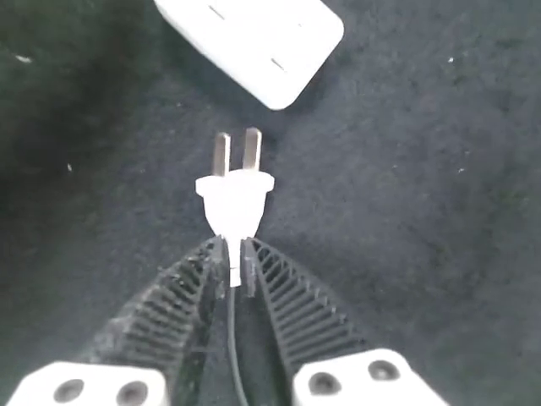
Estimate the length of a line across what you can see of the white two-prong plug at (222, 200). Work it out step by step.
Physical size ~ 2.2 cm
Endpoints: (196, 191), (262, 214)
Size in pixels = sqrt((262 - 196)**2 + (214 - 191)**2) = 70 px
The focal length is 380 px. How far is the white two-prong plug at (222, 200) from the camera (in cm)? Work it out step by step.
Distance from the camera = focal length * physical size / size in pixels = 380 * 2.2 / 70 = 11.9 cm
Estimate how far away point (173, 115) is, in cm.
12.4
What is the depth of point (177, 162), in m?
0.126
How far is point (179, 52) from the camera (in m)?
0.121
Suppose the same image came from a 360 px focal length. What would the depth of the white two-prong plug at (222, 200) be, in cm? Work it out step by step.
Distance from the camera = focal length * physical size / size in pixels = 360 * 2.2 / 70 = 11.3 cm
